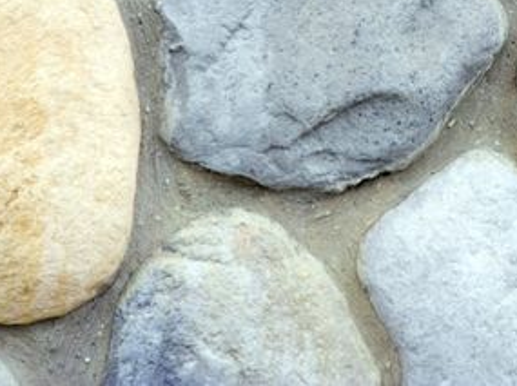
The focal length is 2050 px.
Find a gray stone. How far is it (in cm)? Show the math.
Position in the image: (321, 48)
Edge pixels: (169, 84), (496, 4)
Size in pixels = √((496 − 169)² + (84 − 4)²) = 337 px
Real size ≈ 19.2 cm
Depth = focal length × real size ÷ size in pixels = 2050 × 19.2 ÷ 337 = 116.8 cm
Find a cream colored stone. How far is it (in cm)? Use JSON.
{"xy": [26, 129], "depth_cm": 111.5}
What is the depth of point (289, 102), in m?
1.161
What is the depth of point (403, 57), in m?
1.173
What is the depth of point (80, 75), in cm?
112.8
